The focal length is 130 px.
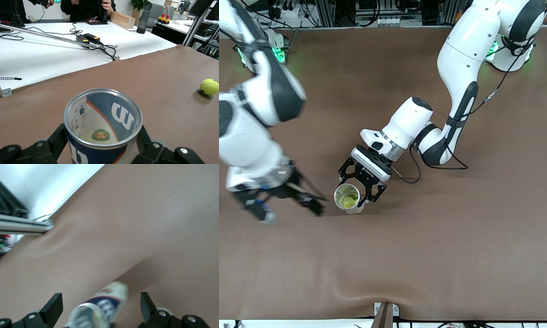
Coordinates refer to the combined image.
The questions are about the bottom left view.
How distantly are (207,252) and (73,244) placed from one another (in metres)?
0.428

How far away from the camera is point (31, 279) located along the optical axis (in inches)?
21.46

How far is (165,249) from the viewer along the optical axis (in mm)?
405

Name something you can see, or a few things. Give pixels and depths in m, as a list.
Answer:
- can [111, 299]: 0.311 m

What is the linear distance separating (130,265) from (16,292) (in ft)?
1.682

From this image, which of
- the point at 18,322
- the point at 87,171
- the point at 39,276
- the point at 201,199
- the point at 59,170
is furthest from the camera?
the point at 39,276

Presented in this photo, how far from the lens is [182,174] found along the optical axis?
380 millimetres

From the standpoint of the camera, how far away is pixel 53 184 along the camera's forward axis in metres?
0.497

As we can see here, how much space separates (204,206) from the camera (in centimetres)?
37.1

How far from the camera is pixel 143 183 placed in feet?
1.344

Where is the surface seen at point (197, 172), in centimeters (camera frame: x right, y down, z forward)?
(24.6, -20.9, 37.1)

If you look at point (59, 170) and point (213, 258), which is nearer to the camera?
point (213, 258)

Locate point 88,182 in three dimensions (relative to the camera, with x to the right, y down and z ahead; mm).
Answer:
(-77, -223, 456)

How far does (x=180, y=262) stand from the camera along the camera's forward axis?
39.6 cm

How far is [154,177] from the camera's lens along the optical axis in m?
0.400

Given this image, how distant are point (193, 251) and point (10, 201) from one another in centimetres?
66.5

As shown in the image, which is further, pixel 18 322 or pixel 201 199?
pixel 201 199

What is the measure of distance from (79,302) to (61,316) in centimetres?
10.6
